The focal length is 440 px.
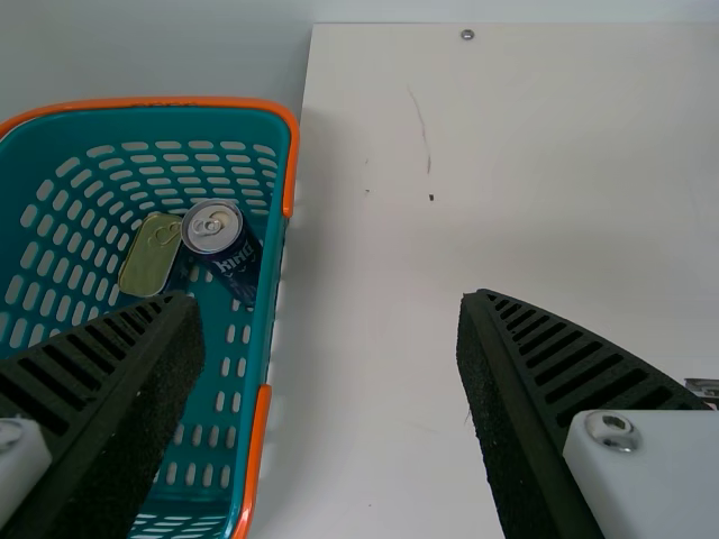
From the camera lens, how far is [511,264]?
0.367 metres

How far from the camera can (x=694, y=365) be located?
12.94 inches

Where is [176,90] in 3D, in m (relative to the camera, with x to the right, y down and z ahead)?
(-0.244, -0.230, 0.581)

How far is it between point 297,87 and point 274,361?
37.8 centimetres

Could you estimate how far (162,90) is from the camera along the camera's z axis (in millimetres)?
582

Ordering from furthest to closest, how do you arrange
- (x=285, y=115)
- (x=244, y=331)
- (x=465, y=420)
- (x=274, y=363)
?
1. (x=244, y=331)
2. (x=285, y=115)
3. (x=274, y=363)
4. (x=465, y=420)

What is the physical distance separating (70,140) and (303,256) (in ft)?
0.842

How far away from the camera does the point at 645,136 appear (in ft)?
1.344

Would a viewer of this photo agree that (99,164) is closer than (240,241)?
No

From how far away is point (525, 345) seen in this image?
3.68 inches

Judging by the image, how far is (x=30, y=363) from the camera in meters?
0.084

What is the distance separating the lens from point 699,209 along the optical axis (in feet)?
1.240

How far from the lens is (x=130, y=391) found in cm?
8.1

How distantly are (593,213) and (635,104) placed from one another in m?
0.136

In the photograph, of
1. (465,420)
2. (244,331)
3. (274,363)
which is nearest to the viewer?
(465,420)

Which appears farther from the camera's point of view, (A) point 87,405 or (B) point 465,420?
(B) point 465,420

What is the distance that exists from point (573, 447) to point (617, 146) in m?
0.422

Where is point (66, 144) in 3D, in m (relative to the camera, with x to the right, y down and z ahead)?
(-0.280, -0.113, 0.415)

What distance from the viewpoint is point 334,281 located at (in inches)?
14.55

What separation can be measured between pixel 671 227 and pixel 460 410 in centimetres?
24.3

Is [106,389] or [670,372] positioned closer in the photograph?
[106,389]

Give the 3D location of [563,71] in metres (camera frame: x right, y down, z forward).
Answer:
(0.209, -0.196, 0.445)

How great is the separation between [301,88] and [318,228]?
0.886 ft
